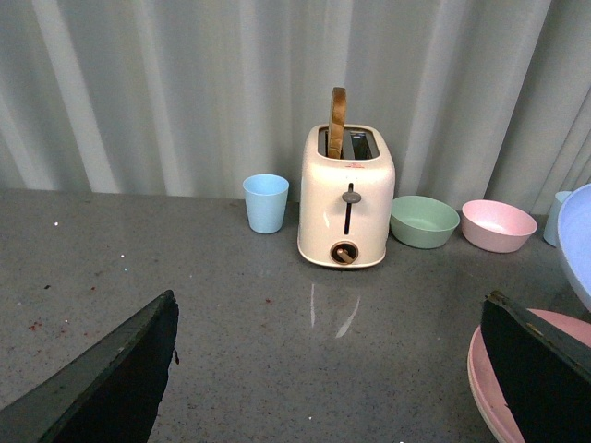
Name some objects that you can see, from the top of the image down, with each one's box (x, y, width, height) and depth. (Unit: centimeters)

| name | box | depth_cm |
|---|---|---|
| cream toaster | [297, 118, 98, 150] | 48.3 |
| blue cup | [243, 174, 46, 59] | 60.2 |
| light blue plate | [558, 184, 33, 127] | 36.6 |
| green bowl | [390, 196, 70, 53] | 70.4 |
| pink bowl | [462, 199, 75, 54] | 68.6 |

